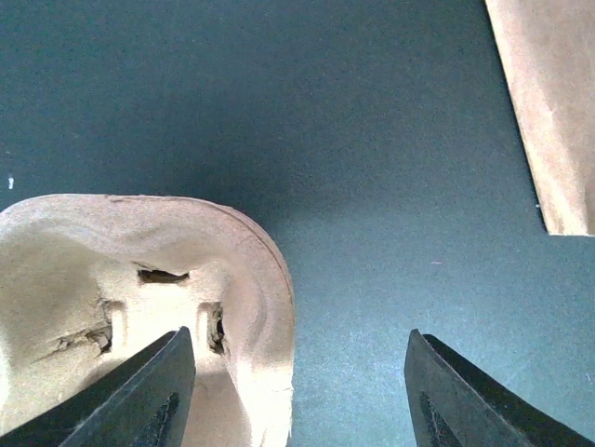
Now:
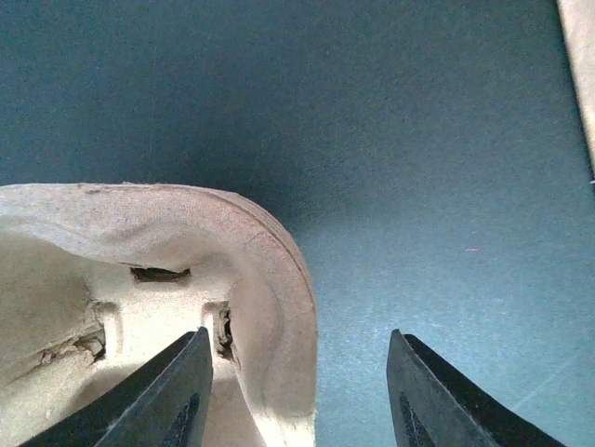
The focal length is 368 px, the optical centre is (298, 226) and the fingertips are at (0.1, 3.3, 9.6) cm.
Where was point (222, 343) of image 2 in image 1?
[214, 339]
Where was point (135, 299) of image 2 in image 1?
[139, 298]
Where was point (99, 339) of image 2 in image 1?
[105, 334]
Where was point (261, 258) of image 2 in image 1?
[249, 256]
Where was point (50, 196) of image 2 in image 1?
[83, 203]
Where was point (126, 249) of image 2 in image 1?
[141, 247]
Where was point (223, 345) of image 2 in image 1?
[215, 341]
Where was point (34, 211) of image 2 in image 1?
[69, 215]
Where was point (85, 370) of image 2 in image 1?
[93, 360]
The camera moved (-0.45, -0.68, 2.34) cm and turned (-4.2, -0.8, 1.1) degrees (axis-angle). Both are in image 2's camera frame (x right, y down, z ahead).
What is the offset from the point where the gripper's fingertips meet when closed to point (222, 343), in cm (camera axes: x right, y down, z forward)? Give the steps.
Match in image 1: (214, 339)
Lens distortion: small
Corrected for the turn = (214, 339) rotated by (4.2, 0.8, -1.1) degrees = (223, 311)
Disparity in y = 311 - 343 = -32 px
Pixels from centre = 311 - 226 = 85 px
Depth = (focal length · move down - pixels from centre · move ahead) / disparity = (368 · (-0.68) - 85 · 2.34) / (-32) = (-250.24 - 198.9) / (-32) = -449.14 / (-32) = 14.0 cm
Right of the camera = (x - centre x) · depth / focal length = (222 - 298) · 14.0 / 368 = -2.9 cm
Down from the camera = (y - centre y) · depth / focal length = (343 - 226) · 14.0 / 368 = 4.5 cm
Offset = (right, down, depth) - fingertips = (-2.9, 4.5, 14.0) - (0.1, 3.3, 9.6) = (-3.0, 1.2, 4.4) cm
Between the fingers? no
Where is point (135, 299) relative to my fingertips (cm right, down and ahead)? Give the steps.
Match in image 1: (139, 298)
Lens distortion: small
Corrected for the turn = (139, 298) rotated by (4.2, 0.8, -1.1) degrees = (148, 273)
Disparity in y = 273 - 299 = -26 px
Pixels from centre = 273 - 226 = 47 px
Depth = (focal length · move down - pixels from centre · move ahead) / disparity = (368 · (-0.68) - 47 · 2.34) / (-26) = (-250.24 - 109.98) / (-26) = -360.22 / (-26) = 13.9 cm
Right of the camera = (x - centre x) · depth / focal length = (135 - 298) · 13.9 / 368 = -6.2 cm
Down from the camera = (y - centre y) · depth / focal length = (299 - 226) · 13.9 / 368 = 2.8 cm
Offset = (right, down, depth) - fingertips = (-6.2, 2.8, 13.9) - (0.1, 3.3, 9.6) = (-6.3, -0.5, 4.3) cm
Between the fingers? no
